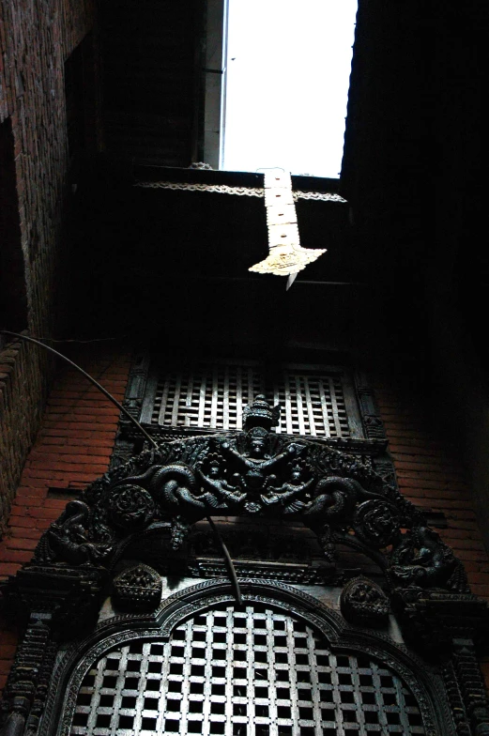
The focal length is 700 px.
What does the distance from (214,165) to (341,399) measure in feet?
18.6

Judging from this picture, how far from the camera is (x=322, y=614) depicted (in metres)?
4.77

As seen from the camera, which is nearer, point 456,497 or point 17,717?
point 17,717

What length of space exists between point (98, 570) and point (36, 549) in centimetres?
47

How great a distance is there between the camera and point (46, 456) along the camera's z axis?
5.92 metres

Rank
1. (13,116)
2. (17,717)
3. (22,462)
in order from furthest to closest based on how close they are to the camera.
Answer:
(22,462), (13,116), (17,717)

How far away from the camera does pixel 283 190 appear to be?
7.14 metres

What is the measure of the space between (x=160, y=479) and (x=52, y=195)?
110 inches

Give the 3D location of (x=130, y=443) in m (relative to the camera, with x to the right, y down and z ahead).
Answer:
(-1.00, 0.66, 6.12)

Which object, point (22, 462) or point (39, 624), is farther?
point (22, 462)

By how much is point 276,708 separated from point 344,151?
569 cm

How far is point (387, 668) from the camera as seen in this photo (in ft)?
14.9

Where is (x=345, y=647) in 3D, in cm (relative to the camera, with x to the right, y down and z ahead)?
(67, 185, 461)

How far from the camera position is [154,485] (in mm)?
5133

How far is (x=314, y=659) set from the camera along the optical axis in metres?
4.54

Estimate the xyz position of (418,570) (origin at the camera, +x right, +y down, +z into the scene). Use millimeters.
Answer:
(1197, 1394, 4801)

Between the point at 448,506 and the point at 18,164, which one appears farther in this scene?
the point at 448,506

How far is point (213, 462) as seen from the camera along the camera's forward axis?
5301mm

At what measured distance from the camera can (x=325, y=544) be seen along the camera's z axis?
495 centimetres

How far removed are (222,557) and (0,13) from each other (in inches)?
157

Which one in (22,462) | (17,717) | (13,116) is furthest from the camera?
(22,462)

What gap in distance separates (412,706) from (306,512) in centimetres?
141

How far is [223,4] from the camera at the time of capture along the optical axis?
30.1ft
